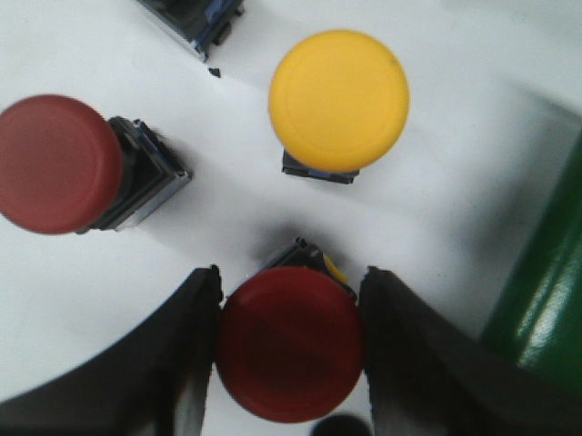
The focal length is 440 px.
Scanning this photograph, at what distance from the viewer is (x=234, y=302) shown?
0.383 ft

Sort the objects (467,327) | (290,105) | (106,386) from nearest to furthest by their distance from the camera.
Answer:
(106,386) → (290,105) → (467,327)

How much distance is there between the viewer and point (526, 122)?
19.4cm

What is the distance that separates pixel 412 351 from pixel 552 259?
0.067 m

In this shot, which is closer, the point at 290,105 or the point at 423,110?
the point at 290,105

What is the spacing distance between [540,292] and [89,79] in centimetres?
19.1

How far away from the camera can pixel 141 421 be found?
0.064 m

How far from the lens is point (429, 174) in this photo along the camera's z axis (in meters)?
0.195

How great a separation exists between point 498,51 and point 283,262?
0.430ft

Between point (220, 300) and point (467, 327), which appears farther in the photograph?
point (467, 327)

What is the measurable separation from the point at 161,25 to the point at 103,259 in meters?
0.103

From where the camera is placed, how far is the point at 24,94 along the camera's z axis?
198 mm

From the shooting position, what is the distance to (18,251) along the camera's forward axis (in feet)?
0.646

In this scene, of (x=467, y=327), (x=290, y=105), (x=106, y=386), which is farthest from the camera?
(x=467, y=327)

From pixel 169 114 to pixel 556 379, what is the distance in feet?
0.560

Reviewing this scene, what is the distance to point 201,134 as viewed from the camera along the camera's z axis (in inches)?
7.74

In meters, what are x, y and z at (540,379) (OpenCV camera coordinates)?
(0.040, 0.029, 0.071)

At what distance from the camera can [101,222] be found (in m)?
0.157

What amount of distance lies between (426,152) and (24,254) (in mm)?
182

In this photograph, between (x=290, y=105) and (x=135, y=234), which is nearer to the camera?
(x=290, y=105)

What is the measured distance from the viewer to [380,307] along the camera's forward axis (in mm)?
110

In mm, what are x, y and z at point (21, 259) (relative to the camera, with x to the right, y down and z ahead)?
(-118, 27, 197)

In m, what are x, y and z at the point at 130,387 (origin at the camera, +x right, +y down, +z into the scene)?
(-0.024, 0.028, 0.065)
